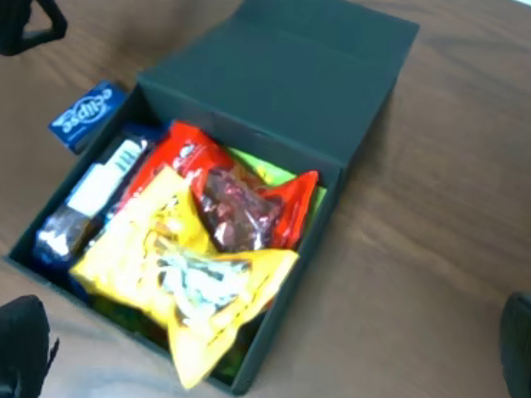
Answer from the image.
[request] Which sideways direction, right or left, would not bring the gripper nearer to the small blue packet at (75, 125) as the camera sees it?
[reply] right
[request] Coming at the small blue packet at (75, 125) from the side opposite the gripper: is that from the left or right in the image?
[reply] left
